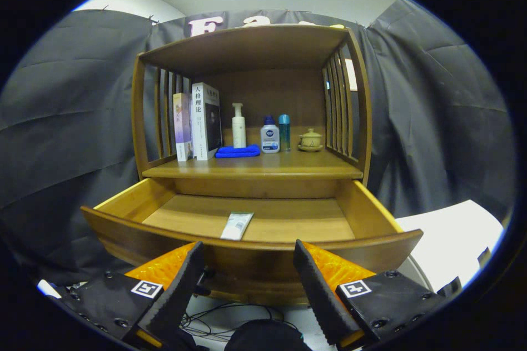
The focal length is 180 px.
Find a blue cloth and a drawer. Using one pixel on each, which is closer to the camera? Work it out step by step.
Blue cloth: at (227, 152), depth ≈ 54.0 cm
Drawer: at (168, 213), depth ≈ 42.3 cm
Comparison: 42.3 < 54.0
Closer: drawer
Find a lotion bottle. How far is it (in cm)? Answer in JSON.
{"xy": [237, 121], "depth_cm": 57.1}
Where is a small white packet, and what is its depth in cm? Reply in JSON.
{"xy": [239, 219], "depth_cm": 37.9}
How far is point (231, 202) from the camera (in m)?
0.470
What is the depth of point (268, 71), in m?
0.600
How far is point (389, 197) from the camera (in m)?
0.865
